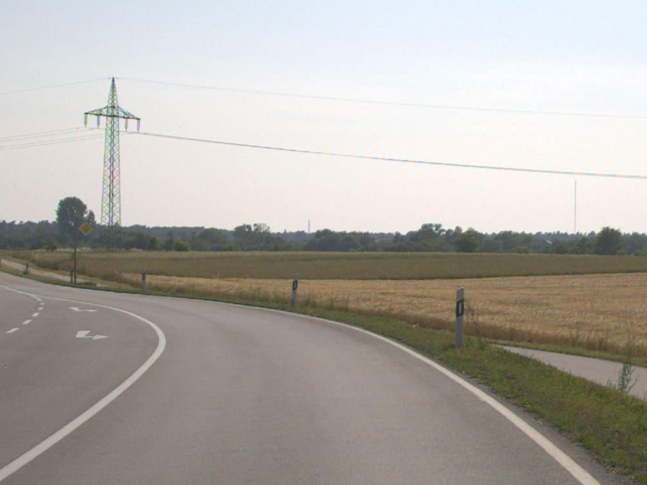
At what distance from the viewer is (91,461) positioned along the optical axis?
16.7m

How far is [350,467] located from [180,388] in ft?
30.9

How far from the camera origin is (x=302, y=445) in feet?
59.2

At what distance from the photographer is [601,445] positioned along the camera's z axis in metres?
17.9

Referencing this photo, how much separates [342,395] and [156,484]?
936 centimetres

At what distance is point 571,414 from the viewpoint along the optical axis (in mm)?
20774

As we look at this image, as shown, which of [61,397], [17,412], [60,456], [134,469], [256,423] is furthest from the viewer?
[61,397]

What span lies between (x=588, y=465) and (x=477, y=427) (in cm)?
379

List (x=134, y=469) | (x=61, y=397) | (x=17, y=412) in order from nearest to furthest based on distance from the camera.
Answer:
(x=134, y=469), (x=17, y=412), (x=61, y=397)

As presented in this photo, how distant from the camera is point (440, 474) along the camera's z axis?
1575 centimetres

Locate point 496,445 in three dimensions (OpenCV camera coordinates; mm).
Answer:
(1411, 1647, 18090)

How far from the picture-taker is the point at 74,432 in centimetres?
1953

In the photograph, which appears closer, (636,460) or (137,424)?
(636,460)

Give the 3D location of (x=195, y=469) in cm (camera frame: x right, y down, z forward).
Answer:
(-93, 164, 1621)

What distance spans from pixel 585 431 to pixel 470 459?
2864 millimetres

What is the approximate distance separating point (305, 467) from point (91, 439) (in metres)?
3.02

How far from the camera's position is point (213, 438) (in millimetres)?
18712

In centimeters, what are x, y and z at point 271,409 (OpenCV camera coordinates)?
(-52, 165, 2210)

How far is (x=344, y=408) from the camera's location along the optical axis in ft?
72.4

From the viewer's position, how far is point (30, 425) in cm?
2036

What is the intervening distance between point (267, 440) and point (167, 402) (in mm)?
4467

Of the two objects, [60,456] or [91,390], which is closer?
[60,456]

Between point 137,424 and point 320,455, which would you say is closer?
point 320,455
